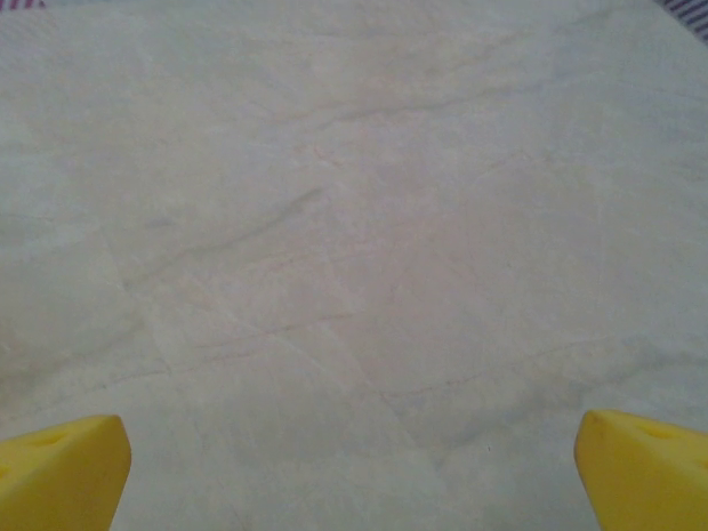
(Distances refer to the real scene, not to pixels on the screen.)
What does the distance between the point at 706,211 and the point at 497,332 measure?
0.114 metres

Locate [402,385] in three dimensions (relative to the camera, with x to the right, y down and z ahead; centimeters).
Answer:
(1.6, 4.0, 15.2)

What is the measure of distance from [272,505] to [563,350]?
0.109 m

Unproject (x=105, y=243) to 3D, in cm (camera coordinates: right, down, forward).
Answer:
(-11.0, -1.0, 19.6)

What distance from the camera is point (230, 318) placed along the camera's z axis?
0.171 metres

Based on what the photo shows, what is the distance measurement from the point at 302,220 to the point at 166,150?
9.3cm

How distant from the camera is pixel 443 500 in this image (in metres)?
0.130

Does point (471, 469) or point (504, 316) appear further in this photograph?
point (504, 316)

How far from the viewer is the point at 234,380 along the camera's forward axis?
0.155m

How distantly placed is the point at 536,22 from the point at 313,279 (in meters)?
0.250

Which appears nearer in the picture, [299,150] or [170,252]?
[170,252]

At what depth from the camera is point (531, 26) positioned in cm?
29.9

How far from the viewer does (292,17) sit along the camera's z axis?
32.0cm

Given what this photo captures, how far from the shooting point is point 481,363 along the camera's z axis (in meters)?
0.155

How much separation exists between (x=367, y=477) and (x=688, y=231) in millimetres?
165

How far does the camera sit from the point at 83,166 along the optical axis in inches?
9.02

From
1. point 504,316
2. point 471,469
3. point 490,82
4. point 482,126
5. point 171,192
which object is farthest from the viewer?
point 490,82

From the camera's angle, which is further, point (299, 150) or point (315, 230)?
point (299, 150)

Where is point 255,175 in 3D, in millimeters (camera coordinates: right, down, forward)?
(-48, -44, 219)

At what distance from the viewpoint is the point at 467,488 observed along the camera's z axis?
0.132m

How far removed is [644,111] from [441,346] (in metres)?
0.182

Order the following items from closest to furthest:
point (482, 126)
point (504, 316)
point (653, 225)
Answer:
point (504, 316) < point (653, 225) < point (482, 126)

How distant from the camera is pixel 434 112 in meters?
0.244
